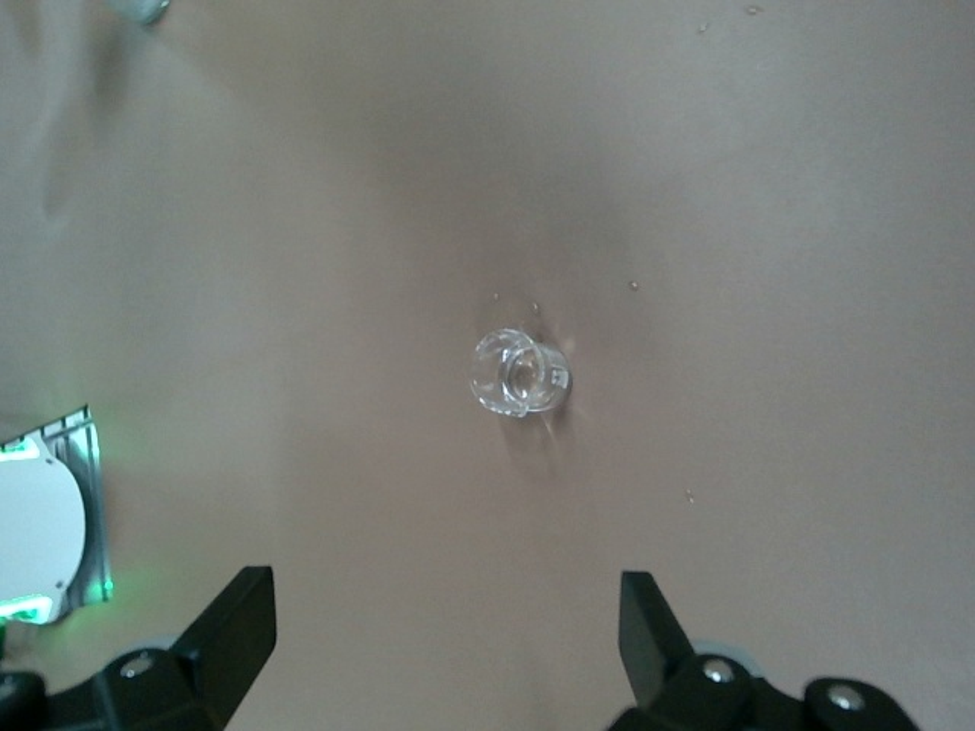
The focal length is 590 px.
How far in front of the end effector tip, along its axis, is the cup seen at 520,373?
23.7 centimetres
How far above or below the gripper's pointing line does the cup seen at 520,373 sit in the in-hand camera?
2.9 centimetres up
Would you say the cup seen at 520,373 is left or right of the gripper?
Right
